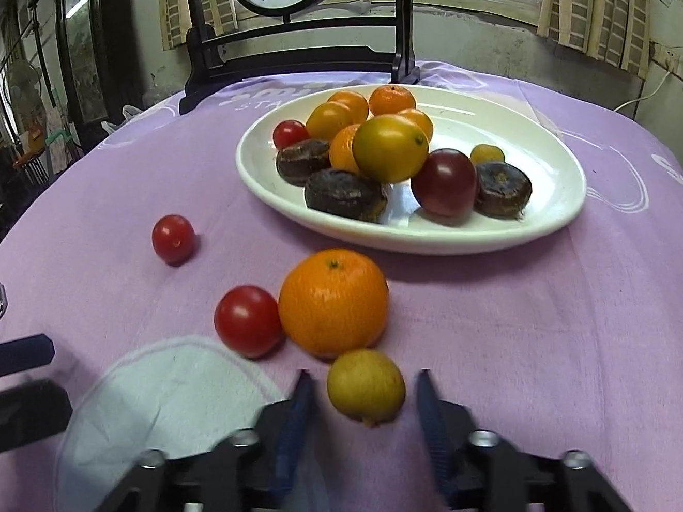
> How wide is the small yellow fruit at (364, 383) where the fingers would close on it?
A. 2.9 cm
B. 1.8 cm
A
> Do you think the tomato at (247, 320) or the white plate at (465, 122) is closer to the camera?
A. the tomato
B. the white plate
A
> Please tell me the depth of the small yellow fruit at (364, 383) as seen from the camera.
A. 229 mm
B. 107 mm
B
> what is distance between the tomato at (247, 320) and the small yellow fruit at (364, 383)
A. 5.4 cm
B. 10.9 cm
A
